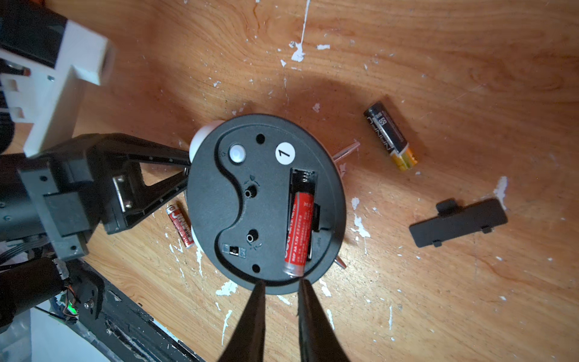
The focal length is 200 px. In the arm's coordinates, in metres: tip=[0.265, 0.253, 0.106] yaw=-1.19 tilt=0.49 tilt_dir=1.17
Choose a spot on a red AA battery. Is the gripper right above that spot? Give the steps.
Red AA battery: at (299, 229)
Where the gripper would land: (300, 263)
Gap right in the image ~ -0.001 m
Gap up in the image ~ 0.018 m
Image right, in the arm's axes = (cos(yaw), sin(yaw)) = (cos(-1.19), sin(-1.19)) = (0.372, -0.928)
Image up, in the arm's axes = (-sin(yaw), cos(yaw)) = (0.928, 0.372)
Move = gap right * image right + gap up * image up = -0.001 * (0.372, -0.928) + 0.018 * (0.928, 0.372) = (0.016, 0.008) m
Goal = tip + move = (0.265, 0.253) + (0.016, 0.008) = (0.281, 0.261) m
Distance to move = sqrt(0.016**2 + 0.008**2) = 0.018 m
Lined up (within 0.02 m)? 0.018 < 0.02, so yes
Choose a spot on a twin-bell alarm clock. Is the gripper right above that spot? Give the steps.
Twin-bell alarm clock: at (266, 204)
Where the gripper would land: (300, 263)
Gap right in the image ~ -0.028 m
Gap up in the image ~ 0.027 m
Image right, in the arm's axes = (cos(yaw), sin(yaw)) = (cos(-1.19), sin(-1.19)) = (0.372, -0.928)
Image up, in the arm's axes = (-sin(yaw), cos(yaw)) = (0.928, 0.372)
Move = gap right * image right + gap up * image up = -0.028 * (0.372, -0.928) + 0.027 * (0.928, 0.372) = (0.015, 0.036) m
Goal = tip + move = (0.265, 0.253) + (0.015, 0.036) = (0.280, 0.289) m
Distance to move = sqrt(0.015**2 + 0.036**2) = 0.039 m
Lined up (within 0.02 m)? 0.039 >= 0.02, so no
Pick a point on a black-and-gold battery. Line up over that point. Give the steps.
Black-and-gold battery: at (390, 136)
Where the gripper would land: (300, 263)
Gap right in the image ~ 0.048 m
Gap up in the image ~ 0.070 m
Image right, in the arm's axes = (cos(yaw), sin(yaw)) = (cos(-1.19), sin(-1.19)) = (0.372, -0.928)
Image up, in the arm's axes = (-sin(yaw), cos(yaw)) = (0.928, 0.372)
Move = gap right * image right + gap up * image up = 0.048 * (0.372, -0.928) + 0.070 * (0.928, 0.372) = (0.083, -0.019) m
Goal = tip + move = (0.265, 0.253) + (0.083, -0.019) = (0.348, 0.234) m
Distance to move = sqrt(0.083**2 + (-0.019)**2) = 0.085 m
Lined up before moving (within 0.02 m)? 0.085 >= 0.02, so no
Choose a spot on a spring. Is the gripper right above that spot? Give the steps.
Spring: at (304, 178)
Where the gripper would land: (300, 263)
Gap right in the image ~ -0.002 m
Gap up in the image ~ 0.045 m
Image right, in the arm's axes = (cos(yaw), sin(yaw)) = (cos(-1.19), sin(-1.19)) = (0.372, -0.928)
Image up, in the arm's axes = (-sin(yaw), cos(yaw)) = (0.928, 0.372)
Move = gap right * image right + gap up * image up = -0.002 * (0.372, -0.928) + 0.045 * (0.928, 0.372) = (0.041, 0.019) m
Goal = tip + move = (0.265, 0.253) + (0.041, 0.019) = (0.306, 0.272) m
Distance to move = sqrt(0.041**2 + 0.019**2) = 0.045 m
Lined up (within 0.02 m)? 0.045 >= 0.02, so no
